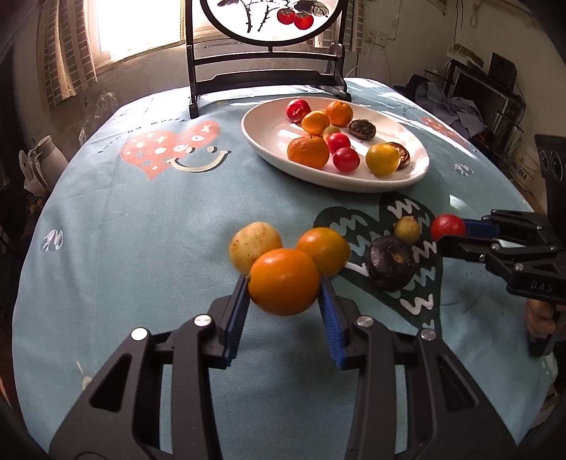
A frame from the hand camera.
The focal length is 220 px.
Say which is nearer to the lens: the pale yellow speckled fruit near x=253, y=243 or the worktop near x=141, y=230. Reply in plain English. Looks like the pale yellow speckled fruit.
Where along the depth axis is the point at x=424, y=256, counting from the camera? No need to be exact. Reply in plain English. 176 mm.
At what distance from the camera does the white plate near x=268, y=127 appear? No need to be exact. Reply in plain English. 292 mm.
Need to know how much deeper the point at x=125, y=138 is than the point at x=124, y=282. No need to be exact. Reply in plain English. Around 138 mm, I think.
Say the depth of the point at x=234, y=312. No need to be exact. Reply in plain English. The point at x=234, y=312 sits about 86 mm away.
